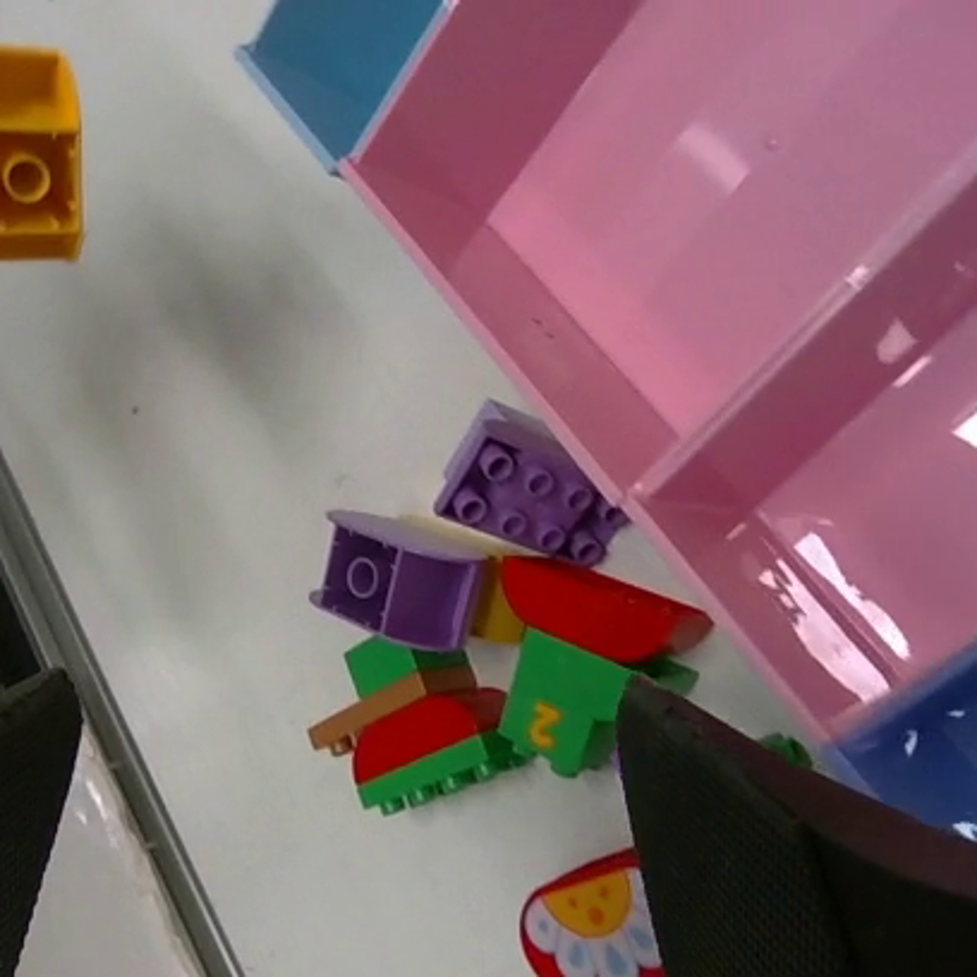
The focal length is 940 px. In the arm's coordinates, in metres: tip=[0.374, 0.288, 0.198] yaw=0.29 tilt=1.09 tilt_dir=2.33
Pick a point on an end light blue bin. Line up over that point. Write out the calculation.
End light blue bin: pixel (329, 61)
Going straight down, the gripper lands at: (757, 655)
Gap right in the picture ≈ -0.141 m
Gap up in the picture ≈ 0.219 m
Picture right, in the arm's axes = (cos(yaw), sin(yaw)) = (cos(0.29), sin(0.29)) = (0.958, 0.286)
Picture up, in the arm's axes = (-sin(yaw), cos(yaw)) = (-0.286, 0.958)
Move = gap right × picture right + gap up × picture up = -0.141 × (0.958, 0.286) + 0.219 × (-0.286, 0.958) = (-0.198, 0.169) m
Goal = tip + move = (0.374, 0.288) + (-0.198, 0.169) = (0.176, 0.457) m
Distance to move = √((-0.198)² + 0.169²) = 0.260 m
Lined up already (within 0.02 m)? 0.260 ≥ 0.02, so no
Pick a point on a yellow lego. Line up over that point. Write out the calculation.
Yellow lego: pixel (10, 96)
Going straight down, the gripper lands at: (757, 655)
Gap right in the picture ≈ -0.159 m
Gap up in the picture ≈ 0.164 m
Picture right, in the arm's axes = (cos(yaw), sin(yaw)) = (cos(0.29), sin(0.29)) = (0.958, 0.286)
Picture up, in the arm's axes = (-sin(yaw), cos(yaw)) = (-0.286, 0.958)
Move = gap right × picture right + gap up × picture up = -0.159 × (0.958, 0.286) + 0.164 × (-0.286, 0.958) = (-0.199, 0.112) m
Goal = tip + move = (0.374, 0.288) + (-0.199, 0.112) = (0.175, 0.400) m
Distance to move = √((-0.199)² + 0.112²) = 0.228 m
Lined up already (within 0.02 m)? 0.228 ≥ 0.02, so no
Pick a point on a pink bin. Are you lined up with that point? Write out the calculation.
Pink bin: pixel (803, 257)
Going straight down, the gripper lands at: (757, 655)
Gap right in the picture ≈ 0.016 m
Gap up in the picture ≈ 0.117 m
Picture right, in the arm's axes = (cos(yaw), sin(yaw)) = (cos(0.29), sin(0.29)) = (0.958, 0.286)
Picture up, in the arm's axes = (-sin(yaw), cos(yaw)) = (-0.286, 0.958)
Move = gap right × picture right + gap up × picture up = 0.016 × (0.958, 0.286) + 0.117 × (-0.286, 0.958) = (-0.018, 0.117) m
Goal = tip + move = (0.374, 0.288) + (-0.018, 0.117) = (0.356, 0.405) m
Distance to move = √((-0.018)² + 0.117²) = 0.118 m
Lined up (within 0.02 m)? 0.118 ≥ 0.02, so no
